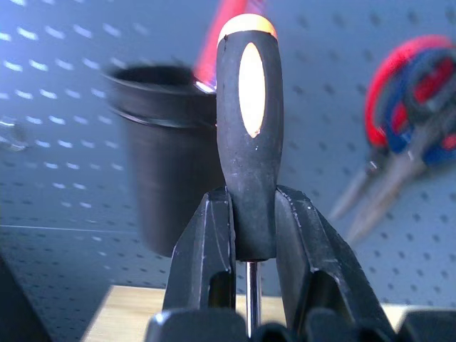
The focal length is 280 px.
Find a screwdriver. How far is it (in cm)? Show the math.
Location: (249, 67)
Endpoints: (224, 174), (277, 174)
Apparent span = 277 − 224 = 53 px
Actual span ≈ 1.8 cm
Distance from the camera = focal length × actual span ÷ apparent span = 280 × 1.8 ÷ 53 = 9.5 cm
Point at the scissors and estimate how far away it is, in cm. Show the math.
Location: (418, 122)
Endpoints: (386, 141), (450, 160)
Apparent span = √((450 − 386)² + (160 − 141)²) = 67 px
Actual span ≈ 4.8 cm
Distance from the camera = focal length × actual span ÷ apparent span = 280 × 4.8 ÷ 67 = 20.1 cm
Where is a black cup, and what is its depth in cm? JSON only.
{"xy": [169, 117], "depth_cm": 13.7}
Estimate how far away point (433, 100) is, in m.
0.190
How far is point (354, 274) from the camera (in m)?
0.064
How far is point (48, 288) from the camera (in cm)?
40.4
